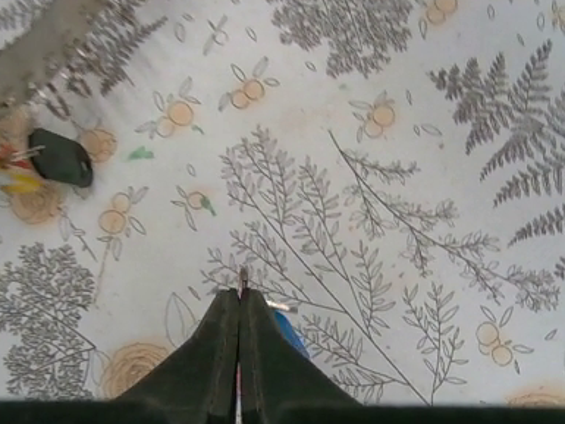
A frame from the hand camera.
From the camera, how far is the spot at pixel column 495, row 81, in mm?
262 mm
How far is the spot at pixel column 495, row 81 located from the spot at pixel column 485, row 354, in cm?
12 cm
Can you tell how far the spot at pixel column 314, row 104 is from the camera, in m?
0.27 m
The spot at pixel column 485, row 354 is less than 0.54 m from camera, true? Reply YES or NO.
YES
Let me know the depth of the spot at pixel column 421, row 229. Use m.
0.26 m
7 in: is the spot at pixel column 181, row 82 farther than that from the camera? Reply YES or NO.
YES
